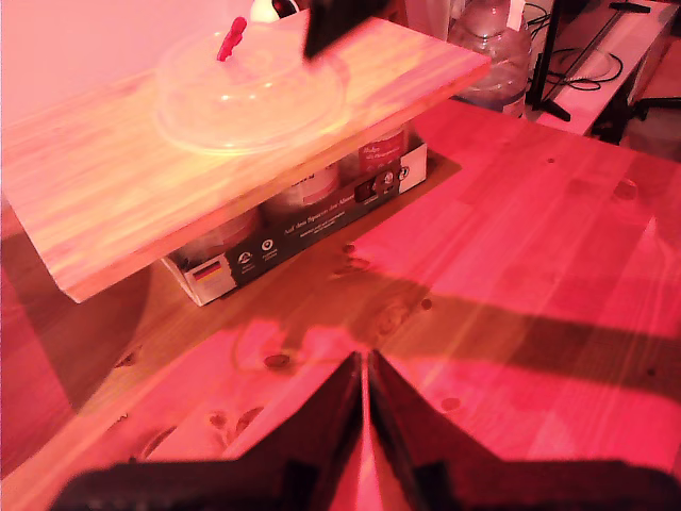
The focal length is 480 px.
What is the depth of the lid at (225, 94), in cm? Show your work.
Physical size ≈ 18.3 cm
Edges: (157, 111), (334, 69)
Size in the image = √((334 - 157)² + (111 - 69)²) = 182 px
Depth = focal length × physical size / size in the image = 480 × 18.3 / 182 = 48.3 cm
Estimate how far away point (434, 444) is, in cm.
8.3
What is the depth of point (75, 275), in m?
0.336
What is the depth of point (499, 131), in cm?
66.4
